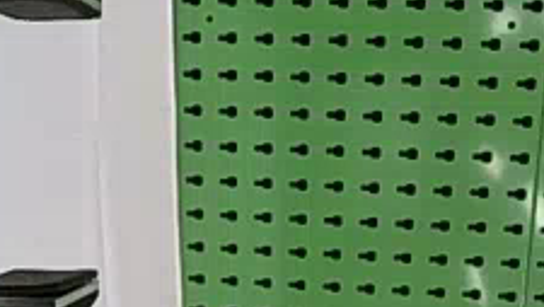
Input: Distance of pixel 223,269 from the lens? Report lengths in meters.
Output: 0.766 m.
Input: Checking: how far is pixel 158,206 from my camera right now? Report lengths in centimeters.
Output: 69.7 cm.
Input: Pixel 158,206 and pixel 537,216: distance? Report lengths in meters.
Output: 0.504 m.
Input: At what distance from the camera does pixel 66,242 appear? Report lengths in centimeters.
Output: 48.7 cm.
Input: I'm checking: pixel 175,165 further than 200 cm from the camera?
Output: No.
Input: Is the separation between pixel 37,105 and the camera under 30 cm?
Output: No.
